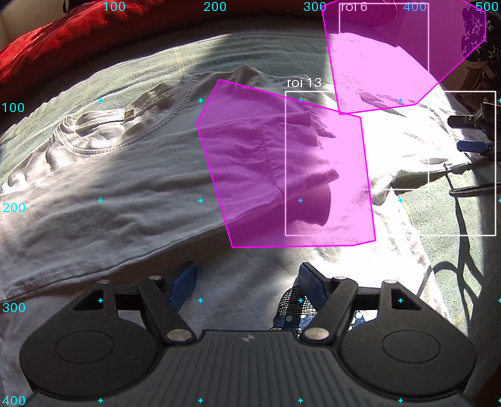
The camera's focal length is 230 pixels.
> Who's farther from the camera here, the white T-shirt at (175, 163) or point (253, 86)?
Point (253, 86)
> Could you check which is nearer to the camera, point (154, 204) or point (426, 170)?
Point (154, 204)
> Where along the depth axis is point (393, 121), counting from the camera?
9.6in
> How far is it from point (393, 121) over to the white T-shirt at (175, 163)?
10.5in
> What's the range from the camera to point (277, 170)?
7.3in
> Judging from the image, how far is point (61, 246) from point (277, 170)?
7.9in
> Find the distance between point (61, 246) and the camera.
6.1in
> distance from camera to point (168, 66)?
11.2in
